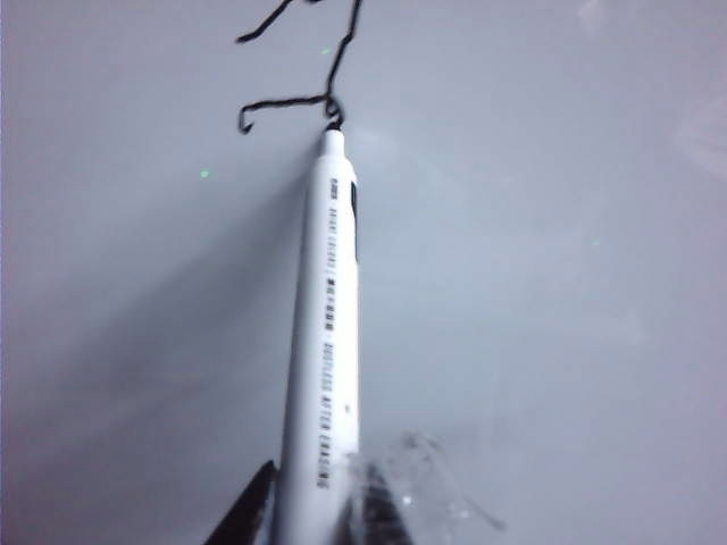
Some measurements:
The depth of pixel (327, 434) is 0.095 metres.
The depth of pixel (510, 340) is 0.179 metres.
The depth of pixel (519, 402) is 0.188 metres.
